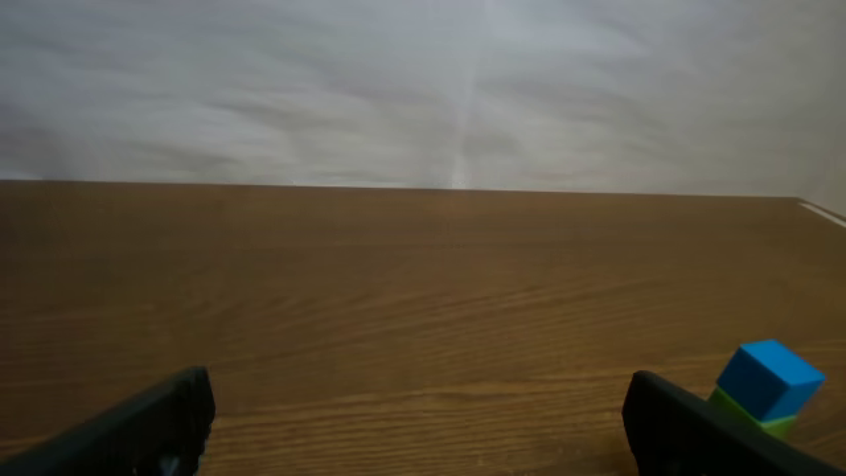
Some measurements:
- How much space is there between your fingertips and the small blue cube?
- about 27.7 cm
